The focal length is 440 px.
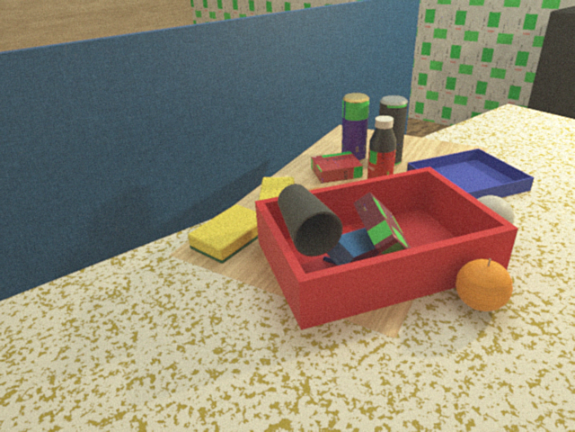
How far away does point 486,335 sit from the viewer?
52.0 cm

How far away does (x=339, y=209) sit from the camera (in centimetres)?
70.5

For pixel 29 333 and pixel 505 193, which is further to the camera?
pixel 505 193

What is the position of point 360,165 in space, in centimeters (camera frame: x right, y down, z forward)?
(14.3, -9.9, 86.6)

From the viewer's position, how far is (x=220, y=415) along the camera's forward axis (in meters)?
0.446

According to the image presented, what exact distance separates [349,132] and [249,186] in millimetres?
411

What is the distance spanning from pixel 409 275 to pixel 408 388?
5.50 inches

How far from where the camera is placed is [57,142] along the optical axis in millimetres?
893

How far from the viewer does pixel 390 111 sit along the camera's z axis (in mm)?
852

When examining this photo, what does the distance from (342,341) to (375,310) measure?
0.068 metres

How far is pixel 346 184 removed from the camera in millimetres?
694

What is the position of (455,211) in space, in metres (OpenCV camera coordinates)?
(0.255, -0.008, 0.675)

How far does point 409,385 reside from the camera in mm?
466

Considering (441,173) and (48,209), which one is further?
(48,209)

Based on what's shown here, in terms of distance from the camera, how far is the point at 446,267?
567mm

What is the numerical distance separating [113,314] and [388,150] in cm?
51.2

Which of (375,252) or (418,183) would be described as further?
(418,183)
